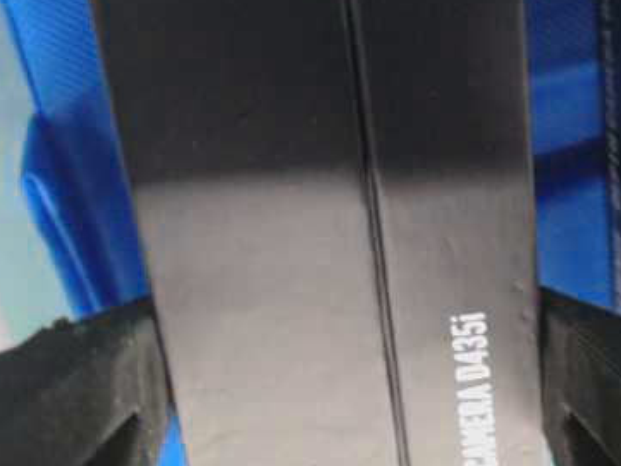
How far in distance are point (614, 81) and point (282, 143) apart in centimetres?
9.7

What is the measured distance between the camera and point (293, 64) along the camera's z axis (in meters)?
0.133

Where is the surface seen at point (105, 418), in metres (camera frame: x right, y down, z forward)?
(-0.025, 0.023, 0.136)

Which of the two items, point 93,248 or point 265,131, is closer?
point 265,131

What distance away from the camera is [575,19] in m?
0.215

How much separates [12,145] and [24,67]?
1.7 centimetres

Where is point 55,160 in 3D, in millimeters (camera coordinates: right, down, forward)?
(-46, -13, 199)

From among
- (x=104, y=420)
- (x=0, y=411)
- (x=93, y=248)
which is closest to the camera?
(x=0, y=411)

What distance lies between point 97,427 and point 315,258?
0.114ft

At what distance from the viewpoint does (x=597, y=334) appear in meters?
0.132

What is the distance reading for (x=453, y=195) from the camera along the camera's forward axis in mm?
140

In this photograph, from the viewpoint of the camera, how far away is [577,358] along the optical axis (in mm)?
136

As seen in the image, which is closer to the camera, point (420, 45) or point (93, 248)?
point (420, 45)

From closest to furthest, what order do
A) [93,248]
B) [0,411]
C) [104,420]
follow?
[0,411] < [104,420] < [93,248]

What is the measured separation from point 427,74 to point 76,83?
8.9 centimetres

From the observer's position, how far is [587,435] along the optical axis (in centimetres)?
13.8

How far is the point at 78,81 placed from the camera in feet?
0.661

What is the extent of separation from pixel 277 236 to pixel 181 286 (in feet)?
0.048

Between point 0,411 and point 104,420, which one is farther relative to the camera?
point 104,420

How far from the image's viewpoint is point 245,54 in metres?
0.132

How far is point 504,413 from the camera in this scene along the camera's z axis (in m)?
0.152

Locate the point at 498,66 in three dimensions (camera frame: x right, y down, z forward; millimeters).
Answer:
(23, -20, 133)
